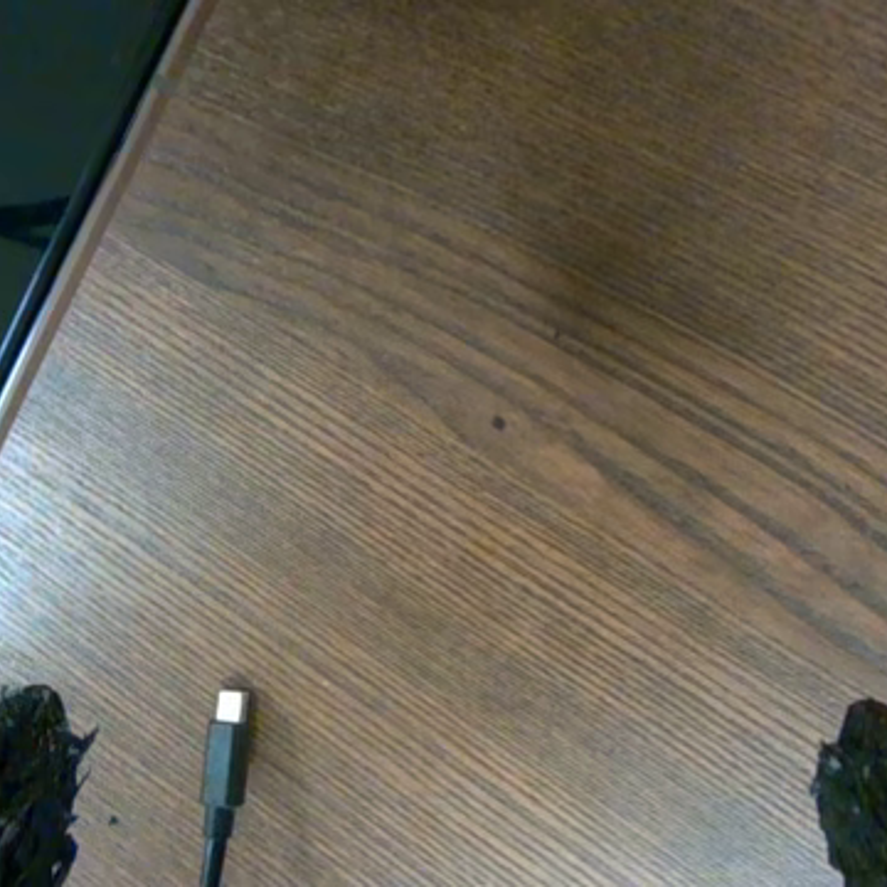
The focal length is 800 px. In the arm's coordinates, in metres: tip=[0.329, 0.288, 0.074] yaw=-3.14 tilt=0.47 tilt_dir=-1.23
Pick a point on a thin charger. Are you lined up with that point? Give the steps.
Thin charger: pixel (225, 750)
Spot straight below the gripper: (522, 605)
Error right in the picture ≈ -0.066 m
Error up in the picture ≈ -0.034 m
Picture right, in the arm's axes = (cos(yaw), sin(yaw)) = (cos(-3.14), sin(-3.14)) = (-1.000, -0.002)
Picture up, in the arm's axes = (-sin(yaw), cos(yaw)) = (0.002, -1.000)
Move = error right × picture right + error up × picture up = -0.066 × (-1.000, -0.002) + (-0.034) × (0.002, -1.000) = (0.066, 0.034) m
Target = tip + move = (0.329, 0.288) + (0.066, 0.034) = (0.395, 0.322) m
Length of the move = √(0.066² + 0.034²) = 0.074 m
Lined up (within 0.02 m)? 0.074 ≥ 0.02, so no
